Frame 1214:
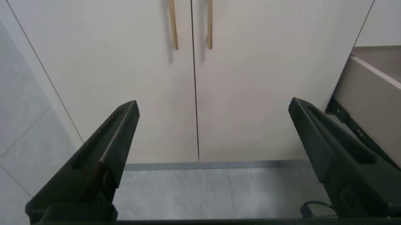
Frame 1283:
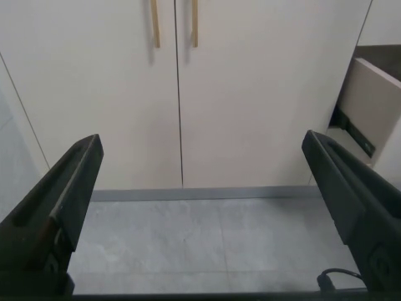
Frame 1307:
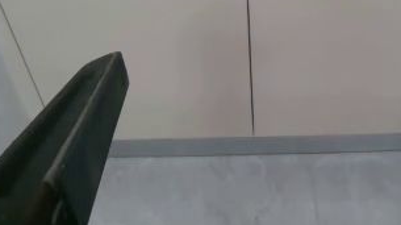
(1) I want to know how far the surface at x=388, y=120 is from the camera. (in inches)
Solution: 33.8 inches.
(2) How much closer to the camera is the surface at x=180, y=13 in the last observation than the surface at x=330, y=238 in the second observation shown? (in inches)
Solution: 6.7 inches.
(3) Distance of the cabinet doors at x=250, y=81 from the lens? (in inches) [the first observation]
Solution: 23.1 inches.
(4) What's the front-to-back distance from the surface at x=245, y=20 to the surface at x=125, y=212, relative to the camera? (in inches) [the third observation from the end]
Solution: 12.3 inches.
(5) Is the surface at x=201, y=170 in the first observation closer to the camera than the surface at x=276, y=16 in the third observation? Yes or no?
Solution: No.
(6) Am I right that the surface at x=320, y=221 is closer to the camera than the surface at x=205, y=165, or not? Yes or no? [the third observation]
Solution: Yes.
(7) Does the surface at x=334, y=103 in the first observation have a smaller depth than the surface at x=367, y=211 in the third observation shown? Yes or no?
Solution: Yes.
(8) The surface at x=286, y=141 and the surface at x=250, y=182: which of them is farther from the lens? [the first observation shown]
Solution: The surface at x=250, y=182.
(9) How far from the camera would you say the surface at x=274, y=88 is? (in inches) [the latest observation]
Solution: 32.6 inches.
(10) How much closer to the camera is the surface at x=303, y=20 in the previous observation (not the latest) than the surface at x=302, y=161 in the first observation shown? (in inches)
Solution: 11.9 inches.
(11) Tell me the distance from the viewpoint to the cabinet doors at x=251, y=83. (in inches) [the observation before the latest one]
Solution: 27.4 inches.
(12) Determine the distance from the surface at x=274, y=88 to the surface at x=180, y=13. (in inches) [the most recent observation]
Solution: 9.2 inches.
